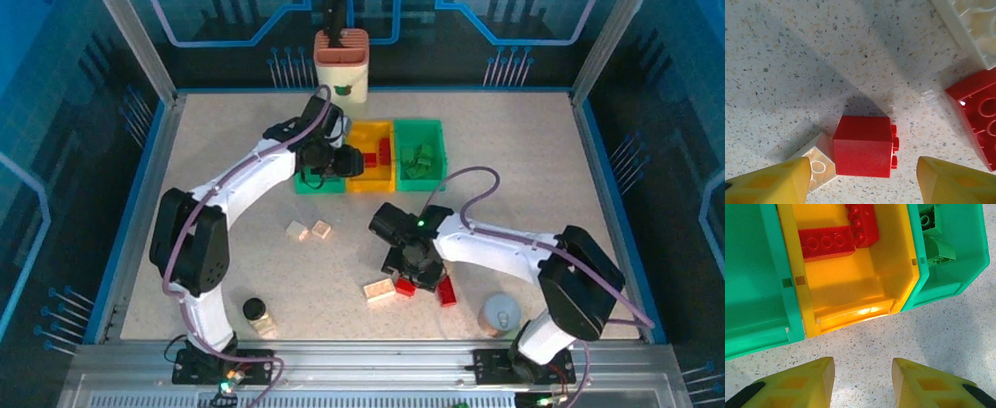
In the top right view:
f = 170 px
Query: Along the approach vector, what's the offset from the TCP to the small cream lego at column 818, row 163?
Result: 0.026 m from the fingertips.
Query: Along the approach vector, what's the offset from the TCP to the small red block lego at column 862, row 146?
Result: 0.015 m from the fingertips.
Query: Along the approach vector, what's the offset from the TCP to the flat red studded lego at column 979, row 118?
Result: 0.021 m from the fingertips.
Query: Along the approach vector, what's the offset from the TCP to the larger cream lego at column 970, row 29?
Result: 0.023 m from the fingertips.
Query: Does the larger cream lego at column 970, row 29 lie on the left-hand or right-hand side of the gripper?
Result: The larger cream lego at column 970, row 29? right.
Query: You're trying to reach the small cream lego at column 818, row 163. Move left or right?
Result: The small cream lego at column 818, row 163? left.
